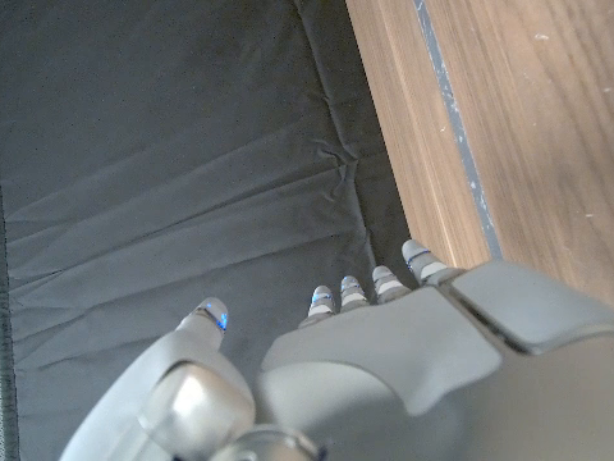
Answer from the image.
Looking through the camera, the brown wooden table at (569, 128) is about 5.5 inches away.
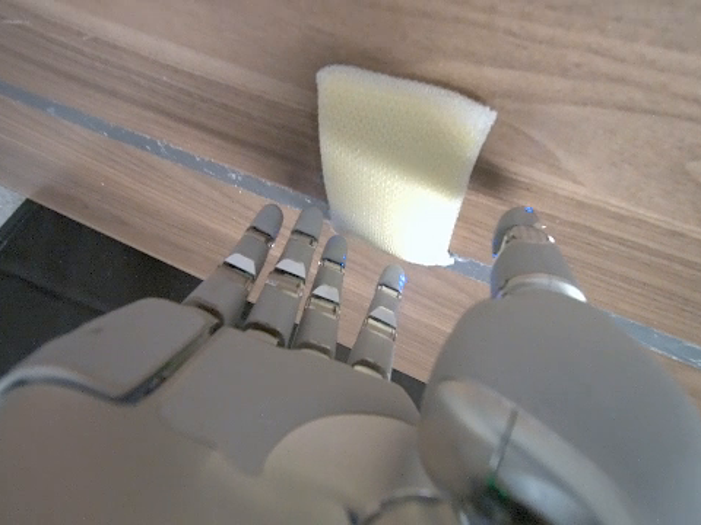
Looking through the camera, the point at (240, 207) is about 10.6 inches away.
